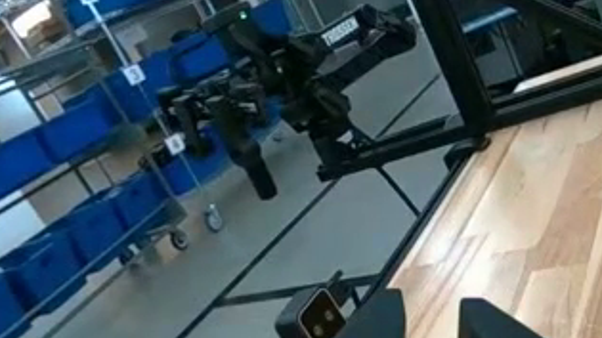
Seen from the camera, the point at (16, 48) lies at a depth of 3793 millimeters.
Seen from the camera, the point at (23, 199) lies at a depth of 3460 millimeters.
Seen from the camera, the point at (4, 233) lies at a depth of 3395 millimeters.
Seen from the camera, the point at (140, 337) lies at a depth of 2871 millimeters.
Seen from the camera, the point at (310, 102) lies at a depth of 902 millimeters.
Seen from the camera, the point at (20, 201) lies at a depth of 3412 millimeters.
